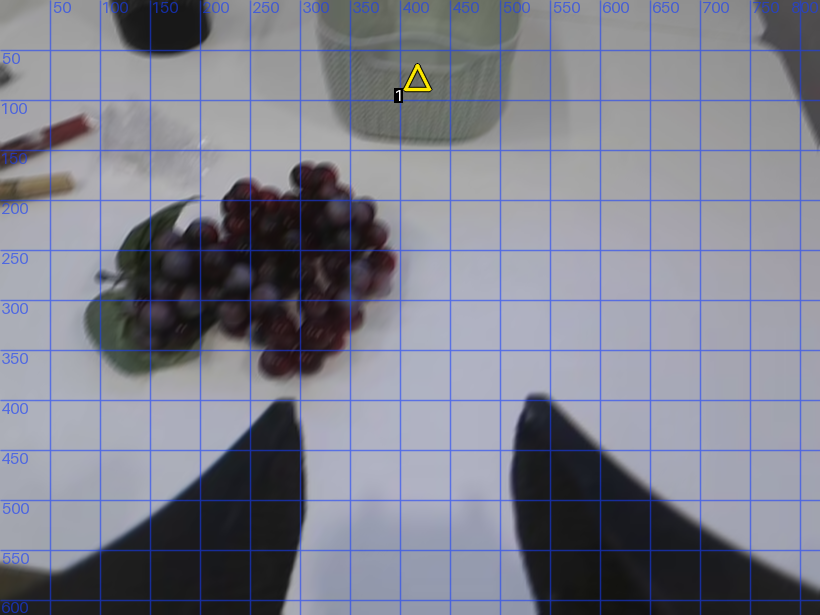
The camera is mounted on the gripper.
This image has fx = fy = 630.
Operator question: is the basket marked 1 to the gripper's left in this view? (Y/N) N.
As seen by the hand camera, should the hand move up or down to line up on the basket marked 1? up
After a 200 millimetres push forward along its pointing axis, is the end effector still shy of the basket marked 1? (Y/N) Y.
